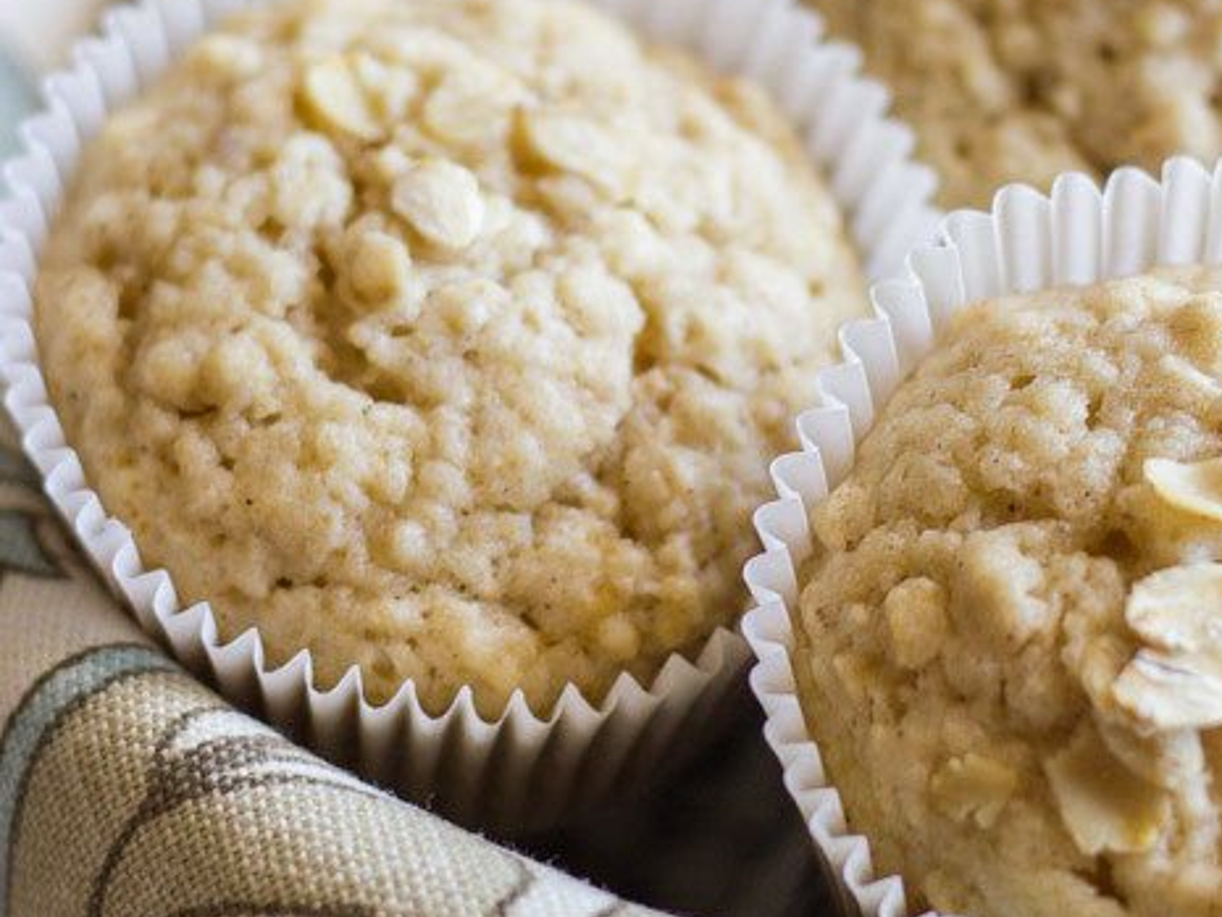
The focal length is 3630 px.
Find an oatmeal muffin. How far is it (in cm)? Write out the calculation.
Pixel: (440, 337)
Edge pixels: (38, 290), (810, 377)
Apparent size = sqrt((810 - 38)**2 + (377 - 290)**2) = 777 px
Physical size ~ 6.2 cm
Distance = focal length * physical size / apparent size = 3630 * 6.2 / 777 = 29.0 cm
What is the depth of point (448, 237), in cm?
28.7
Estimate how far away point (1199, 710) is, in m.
0.253
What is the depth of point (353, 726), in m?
0.281
